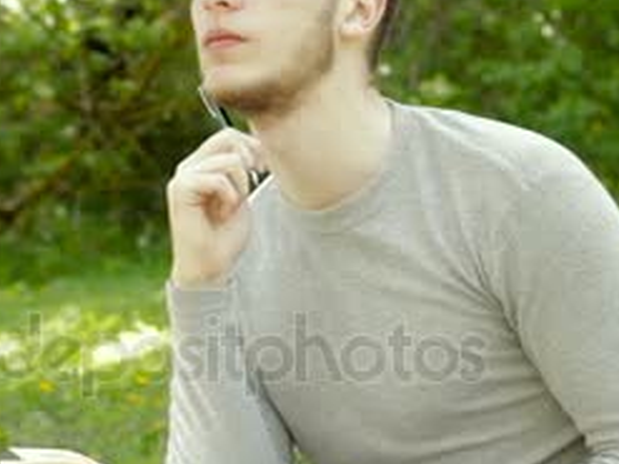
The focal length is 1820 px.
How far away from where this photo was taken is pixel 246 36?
2730 millimetres

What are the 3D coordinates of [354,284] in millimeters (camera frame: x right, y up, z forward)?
(68, -79, 2735)

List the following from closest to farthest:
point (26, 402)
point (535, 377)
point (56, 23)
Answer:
1. point (535, 377)
2. point (26, 402)
3. point (56, 23)

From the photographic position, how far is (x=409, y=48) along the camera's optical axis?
1088cm

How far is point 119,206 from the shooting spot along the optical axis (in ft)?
38.8

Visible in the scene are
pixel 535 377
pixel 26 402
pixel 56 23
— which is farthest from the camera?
pixel 56 23

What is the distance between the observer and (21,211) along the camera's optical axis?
1180cm

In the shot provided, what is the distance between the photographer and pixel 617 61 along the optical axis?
10.8m

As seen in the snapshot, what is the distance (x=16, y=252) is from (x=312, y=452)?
28.9 ft

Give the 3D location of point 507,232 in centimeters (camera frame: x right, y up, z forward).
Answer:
(28, 0, 259)

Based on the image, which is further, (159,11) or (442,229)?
(159,11)

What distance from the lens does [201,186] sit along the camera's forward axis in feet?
9.05

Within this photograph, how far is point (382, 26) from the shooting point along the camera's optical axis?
286 centimetres

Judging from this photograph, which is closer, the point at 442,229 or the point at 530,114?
the point at 442,229

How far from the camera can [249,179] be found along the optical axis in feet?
9.48

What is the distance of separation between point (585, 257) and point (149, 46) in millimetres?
8610

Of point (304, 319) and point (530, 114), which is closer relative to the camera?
point (304, 319)

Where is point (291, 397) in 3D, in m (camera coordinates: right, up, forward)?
(-0.03, -0.26, 2.82)

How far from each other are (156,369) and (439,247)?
4.34 metres

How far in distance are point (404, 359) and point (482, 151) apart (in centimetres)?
32

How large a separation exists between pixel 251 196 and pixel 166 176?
8.87 meters

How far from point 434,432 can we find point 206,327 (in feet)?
1.25

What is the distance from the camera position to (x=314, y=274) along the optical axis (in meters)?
2.79
